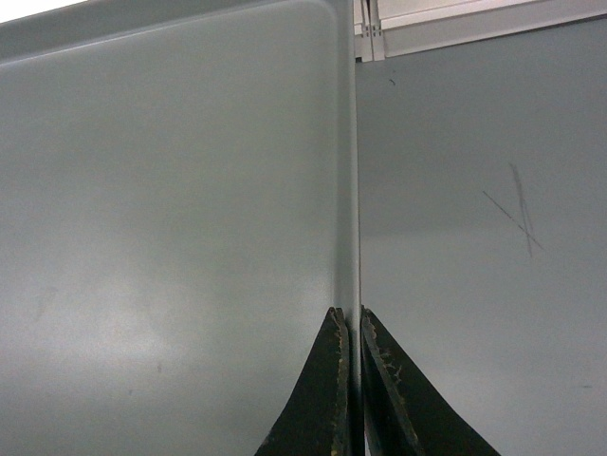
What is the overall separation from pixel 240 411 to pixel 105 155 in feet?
0.401

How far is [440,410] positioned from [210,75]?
0.163m

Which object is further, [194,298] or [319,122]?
[319,122]

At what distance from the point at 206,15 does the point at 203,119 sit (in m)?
0.067

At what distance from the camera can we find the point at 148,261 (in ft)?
0.417

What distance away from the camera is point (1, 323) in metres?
0.138

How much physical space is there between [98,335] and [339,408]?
95mm

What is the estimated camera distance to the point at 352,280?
0.343 ft

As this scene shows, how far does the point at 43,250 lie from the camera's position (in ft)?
0.478

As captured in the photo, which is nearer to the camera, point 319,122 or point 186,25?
point 319,122

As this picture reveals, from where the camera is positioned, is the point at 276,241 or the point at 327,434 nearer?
the point at 327,434

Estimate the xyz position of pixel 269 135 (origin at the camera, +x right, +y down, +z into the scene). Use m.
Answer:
(-0.016, -0.038, 0.146)

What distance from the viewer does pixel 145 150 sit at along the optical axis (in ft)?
0.518

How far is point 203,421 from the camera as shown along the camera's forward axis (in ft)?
0.350

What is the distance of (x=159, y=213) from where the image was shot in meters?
0.138

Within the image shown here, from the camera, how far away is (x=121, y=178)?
0.153m

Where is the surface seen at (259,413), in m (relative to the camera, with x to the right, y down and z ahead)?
(-0.014, 0.049, 0.105)

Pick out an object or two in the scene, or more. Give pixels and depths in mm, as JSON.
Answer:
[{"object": "tray", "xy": [170, 238], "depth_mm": 130}]
